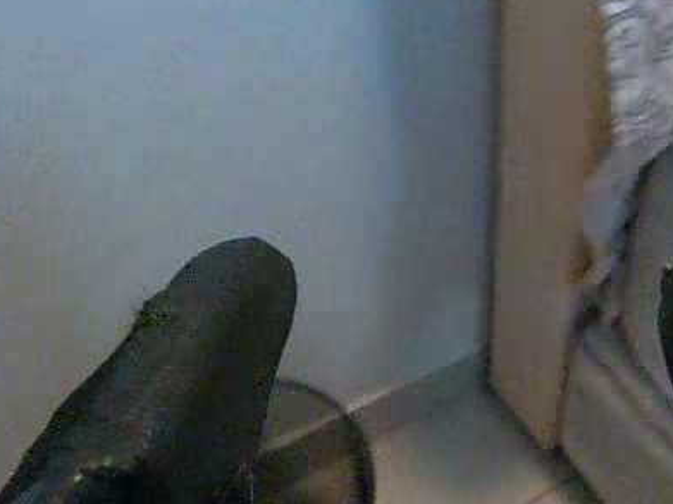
Input: depth of the plain blue-grey wall seen at 126,42
Output: around 509 mm
Input: How far is point 203,0 to point 80,67?
Output: around 97 mm
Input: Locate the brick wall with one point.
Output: I don't see any brick wall in this image.
Input: What's the distance to point 517,370 from the camera position?
Output: around 829 mm
